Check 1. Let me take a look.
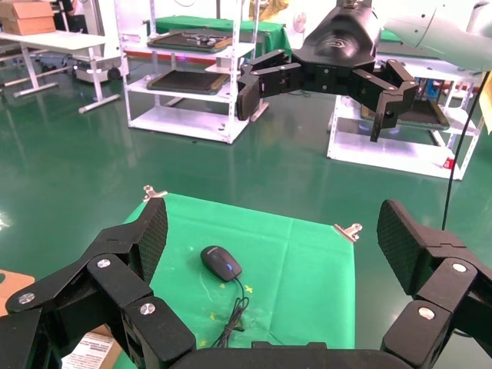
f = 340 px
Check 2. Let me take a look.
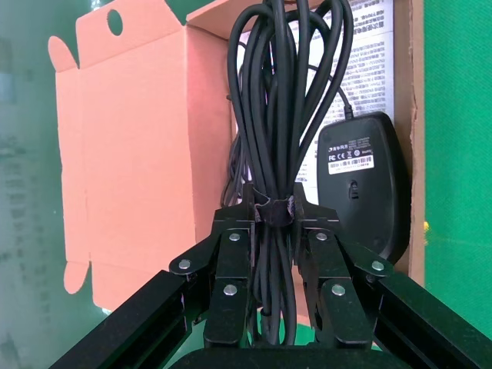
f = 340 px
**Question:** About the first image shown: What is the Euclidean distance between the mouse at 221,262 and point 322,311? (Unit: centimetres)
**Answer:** Close to 21.9 centimeters.

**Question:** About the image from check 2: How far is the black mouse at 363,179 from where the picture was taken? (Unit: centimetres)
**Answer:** 20.6 centimeters from the camera.

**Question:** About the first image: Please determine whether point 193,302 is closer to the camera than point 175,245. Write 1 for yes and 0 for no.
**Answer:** 1

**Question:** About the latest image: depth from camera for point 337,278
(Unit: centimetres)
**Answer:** About 9.8 centimeters.

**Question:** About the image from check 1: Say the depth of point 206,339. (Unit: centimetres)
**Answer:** 58.4 centimeters, roughly.

